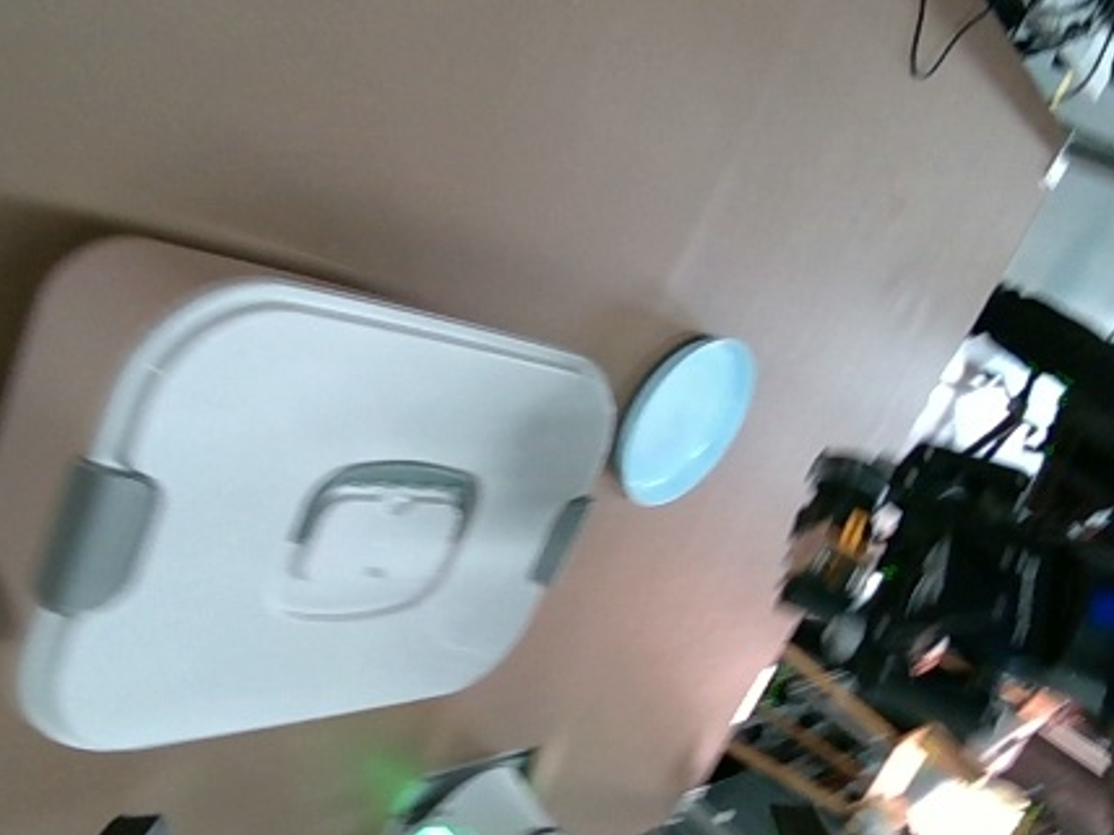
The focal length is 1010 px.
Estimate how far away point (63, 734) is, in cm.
44.8
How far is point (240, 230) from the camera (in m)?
0.564
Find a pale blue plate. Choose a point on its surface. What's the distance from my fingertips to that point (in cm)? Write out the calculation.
Where the fingertips would meet: pixel (473, 829), depth ≈ 16.4 cm
Pale blue plate: pixel (688, 412), depth ≈ 100.4 cm
Forward = object depth − fingertip depth = 100.4 − 16.4 = 84.0 cm
Right of the fingertips ≈ 16.1 cm
Down from the fingertips ≈ -9.8 cm
Straight-line distance = √(forward² + right² + down²) = √(84.0² + 16.1² + (-9.8)²) = 86.1 cm
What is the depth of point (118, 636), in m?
0.441
